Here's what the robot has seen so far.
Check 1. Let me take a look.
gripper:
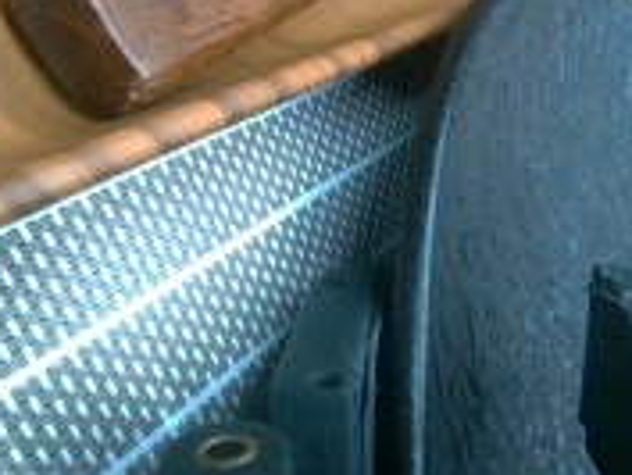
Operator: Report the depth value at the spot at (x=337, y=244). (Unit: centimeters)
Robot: 11.3 cm.
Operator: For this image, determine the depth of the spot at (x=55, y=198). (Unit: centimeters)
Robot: 6.6 cm.
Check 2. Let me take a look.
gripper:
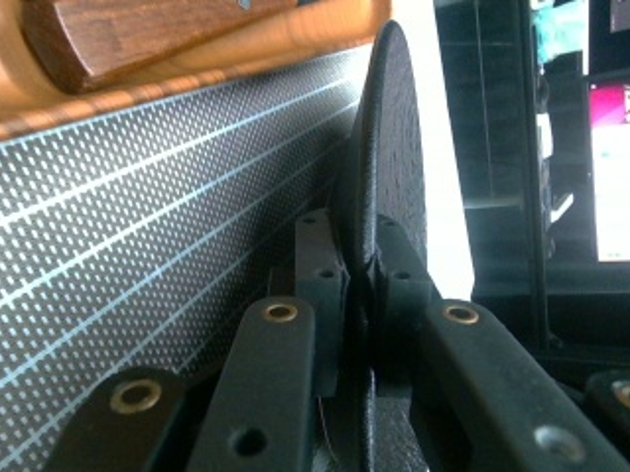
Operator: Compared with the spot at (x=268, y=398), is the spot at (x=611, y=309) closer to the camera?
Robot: No.
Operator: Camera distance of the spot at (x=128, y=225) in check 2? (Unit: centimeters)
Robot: 10.0 cm.
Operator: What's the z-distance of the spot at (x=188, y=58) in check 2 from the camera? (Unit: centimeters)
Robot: 11.1 cm.
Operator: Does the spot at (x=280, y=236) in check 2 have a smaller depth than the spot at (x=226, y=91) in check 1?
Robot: No.
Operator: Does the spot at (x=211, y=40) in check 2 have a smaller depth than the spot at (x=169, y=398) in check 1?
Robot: No.
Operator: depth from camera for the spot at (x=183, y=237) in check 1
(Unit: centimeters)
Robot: 9.2 cm.
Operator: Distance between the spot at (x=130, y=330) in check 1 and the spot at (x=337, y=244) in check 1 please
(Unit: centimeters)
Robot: 3.7 cm.
